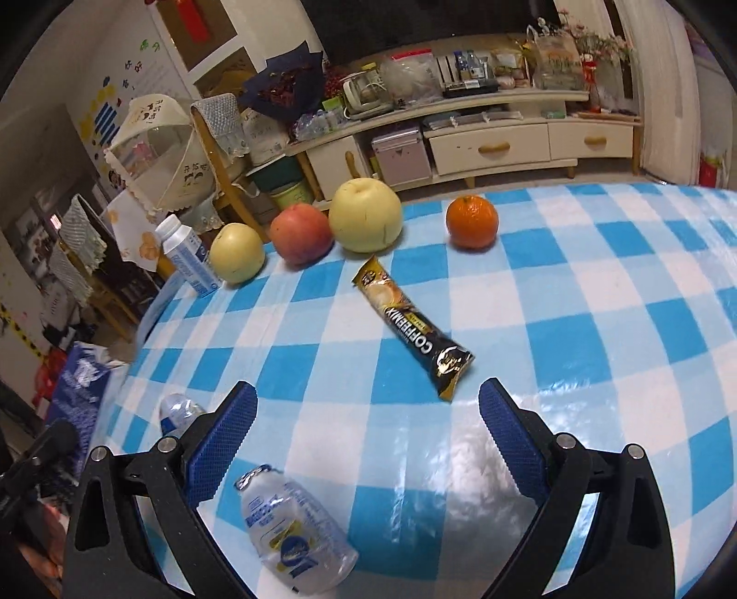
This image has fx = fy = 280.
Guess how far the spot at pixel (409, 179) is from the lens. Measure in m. Approximately 1.162 meters
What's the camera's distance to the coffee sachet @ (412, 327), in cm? Approximately 20.4 centimeters
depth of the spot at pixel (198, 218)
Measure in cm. Approximately 122.9 centimeters
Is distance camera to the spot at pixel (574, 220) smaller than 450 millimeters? Yes
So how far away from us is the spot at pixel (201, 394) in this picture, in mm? Approximately 249 millimeters
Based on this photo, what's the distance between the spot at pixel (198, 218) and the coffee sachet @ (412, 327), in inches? Approximately 57.3 inches
